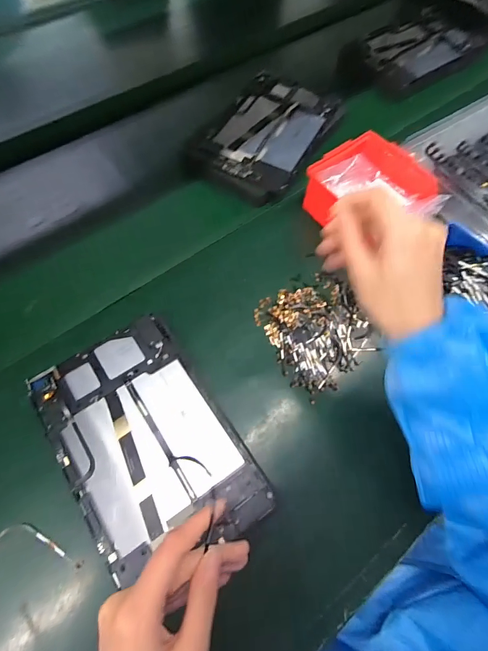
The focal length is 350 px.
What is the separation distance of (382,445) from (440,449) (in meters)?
0.10

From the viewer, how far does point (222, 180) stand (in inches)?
19.63

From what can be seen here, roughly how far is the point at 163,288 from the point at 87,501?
0.761 ft

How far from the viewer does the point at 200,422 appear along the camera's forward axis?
0.36 m

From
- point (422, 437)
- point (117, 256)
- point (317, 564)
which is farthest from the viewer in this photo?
point (117, 256)

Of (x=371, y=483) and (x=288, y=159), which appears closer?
(x=371, y=483)

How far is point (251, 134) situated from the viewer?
53.3 cm

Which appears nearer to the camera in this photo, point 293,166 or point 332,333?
point 332,333

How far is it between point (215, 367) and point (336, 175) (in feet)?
0.96

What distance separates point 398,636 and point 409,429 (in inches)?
6.69

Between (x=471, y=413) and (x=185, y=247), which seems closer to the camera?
(x=471, y=413)

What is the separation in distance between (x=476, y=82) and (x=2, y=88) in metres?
1.18

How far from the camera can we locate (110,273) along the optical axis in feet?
1.51

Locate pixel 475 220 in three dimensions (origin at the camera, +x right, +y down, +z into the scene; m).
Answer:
(0.297, -0.135, 0.453)

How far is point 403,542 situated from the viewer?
329mm

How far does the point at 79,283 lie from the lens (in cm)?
45.0

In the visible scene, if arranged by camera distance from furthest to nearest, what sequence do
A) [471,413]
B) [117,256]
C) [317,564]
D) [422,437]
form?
[117,256] → [317,564] → [422,437] → [471,413]

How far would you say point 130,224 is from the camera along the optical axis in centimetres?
48.3

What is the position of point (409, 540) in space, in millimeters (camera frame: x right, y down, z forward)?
(155, 201, 331)

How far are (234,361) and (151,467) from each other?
0.453 feet

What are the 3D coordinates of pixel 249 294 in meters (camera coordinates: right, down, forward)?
(0.007, -0.038, 0.441)

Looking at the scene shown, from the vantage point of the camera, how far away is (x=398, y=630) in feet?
0.94

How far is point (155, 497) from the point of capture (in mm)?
325
